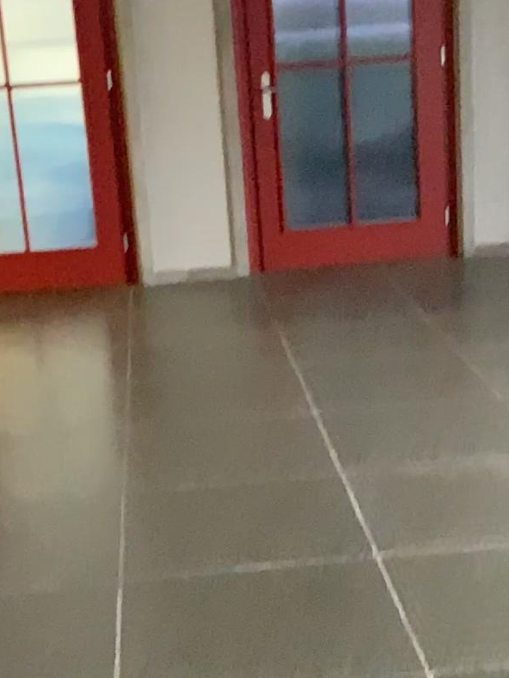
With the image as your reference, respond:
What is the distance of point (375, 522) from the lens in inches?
152

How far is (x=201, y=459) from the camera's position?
448 cm

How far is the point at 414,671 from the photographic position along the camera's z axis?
9.84ft

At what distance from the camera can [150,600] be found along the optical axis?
3.44m
